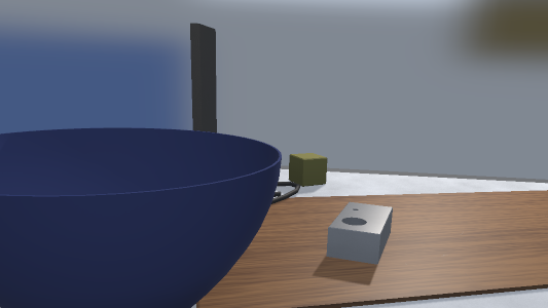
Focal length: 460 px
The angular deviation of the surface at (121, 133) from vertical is 8 deg.
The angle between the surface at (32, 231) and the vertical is 12 deg.
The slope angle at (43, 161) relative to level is 76 deg.
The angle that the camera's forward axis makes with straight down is 80 deg.
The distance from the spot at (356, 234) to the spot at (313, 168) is 0.219 meters.
